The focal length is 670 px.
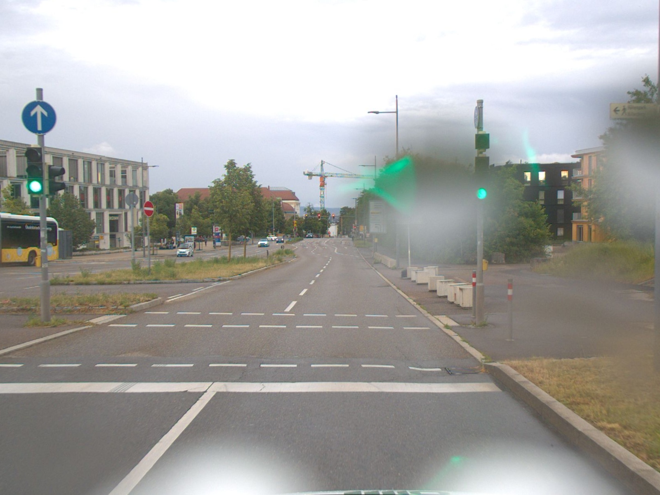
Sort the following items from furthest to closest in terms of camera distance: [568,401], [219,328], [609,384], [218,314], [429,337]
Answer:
[218,314] > [219,328] > [429,337] > [609,384] > [568,401]

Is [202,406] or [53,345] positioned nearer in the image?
[202,406]

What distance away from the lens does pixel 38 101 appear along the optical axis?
12.3m

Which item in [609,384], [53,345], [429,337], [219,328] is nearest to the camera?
[609,384]

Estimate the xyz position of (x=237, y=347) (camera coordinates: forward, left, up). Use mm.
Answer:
(10093, 1383, -1428)

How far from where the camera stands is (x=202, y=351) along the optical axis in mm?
9707

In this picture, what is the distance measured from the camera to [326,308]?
16663 mm

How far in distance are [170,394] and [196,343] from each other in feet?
12.2

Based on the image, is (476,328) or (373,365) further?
(476,328)

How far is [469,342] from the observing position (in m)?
10.7

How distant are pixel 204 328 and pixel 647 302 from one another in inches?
417

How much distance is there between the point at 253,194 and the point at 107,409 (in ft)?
151

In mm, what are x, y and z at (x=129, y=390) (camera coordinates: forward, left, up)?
(7083, 2091, -1430)

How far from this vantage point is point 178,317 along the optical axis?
46.6 feet

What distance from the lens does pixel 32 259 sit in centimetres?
4725

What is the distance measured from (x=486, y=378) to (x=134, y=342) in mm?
5536

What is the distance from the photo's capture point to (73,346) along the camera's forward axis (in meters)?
10.1

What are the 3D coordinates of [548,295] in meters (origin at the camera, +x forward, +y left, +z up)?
(18.82, -6.25, -1.31)

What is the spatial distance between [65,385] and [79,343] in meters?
3.18

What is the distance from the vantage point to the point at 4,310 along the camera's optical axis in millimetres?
14793

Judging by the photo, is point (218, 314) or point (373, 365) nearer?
point (373, 365)

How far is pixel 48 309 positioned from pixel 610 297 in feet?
45.9

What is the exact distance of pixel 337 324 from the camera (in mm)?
13482
